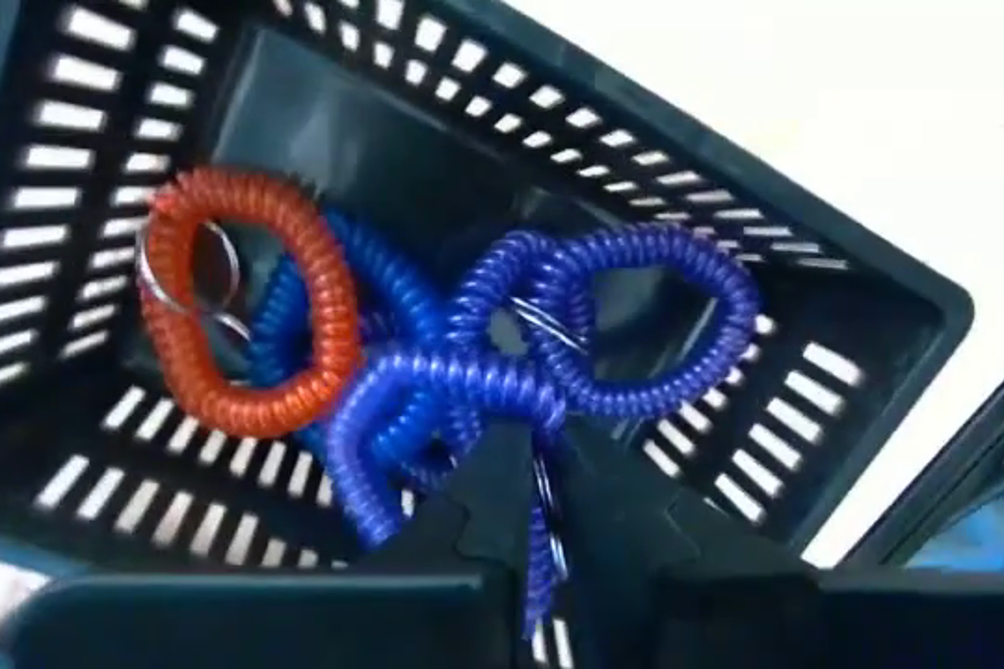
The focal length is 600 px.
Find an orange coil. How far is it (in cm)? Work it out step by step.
Position in the image: (209, 194)
Endpoints: (204, 168), (291, 429)
Size in the image = sqrt((291 - 204)^2 + (429 - 168)^2) = 275 px
Actual size ≈ 5.7 cm
Distance = focal length * actual size / size in the image = 600 * 5.7 / 275 = 12.4 cm
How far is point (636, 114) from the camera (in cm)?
8.8
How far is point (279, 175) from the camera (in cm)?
13.5
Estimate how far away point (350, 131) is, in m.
0.134
